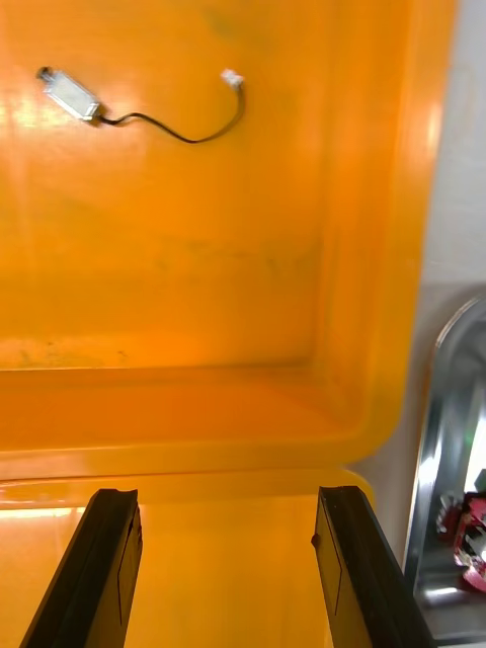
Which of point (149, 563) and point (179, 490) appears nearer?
point (179, 490)

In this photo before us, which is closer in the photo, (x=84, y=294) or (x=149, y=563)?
(x=84, y=294)

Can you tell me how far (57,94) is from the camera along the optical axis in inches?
6.78

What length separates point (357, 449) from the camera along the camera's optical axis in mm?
174

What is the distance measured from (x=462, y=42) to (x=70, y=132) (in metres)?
0.192

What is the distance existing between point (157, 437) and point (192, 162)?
13.0 centimetres

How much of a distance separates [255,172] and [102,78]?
82mm

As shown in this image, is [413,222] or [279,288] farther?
[279,288]

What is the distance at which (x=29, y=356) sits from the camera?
217 millimetres

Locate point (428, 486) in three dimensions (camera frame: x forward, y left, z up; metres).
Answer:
(0.266, -0.132, -0.116)

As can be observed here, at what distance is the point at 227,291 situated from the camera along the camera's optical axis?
21.5cm

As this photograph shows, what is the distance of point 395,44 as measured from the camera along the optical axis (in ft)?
0.443

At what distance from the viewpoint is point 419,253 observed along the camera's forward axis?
0.486ft

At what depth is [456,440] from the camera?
0.847 ft

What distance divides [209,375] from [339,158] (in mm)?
131

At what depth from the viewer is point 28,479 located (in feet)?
0.545

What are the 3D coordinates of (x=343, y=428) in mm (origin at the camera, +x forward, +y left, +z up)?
(174, -49, -50)

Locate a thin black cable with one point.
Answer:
(159, 124)
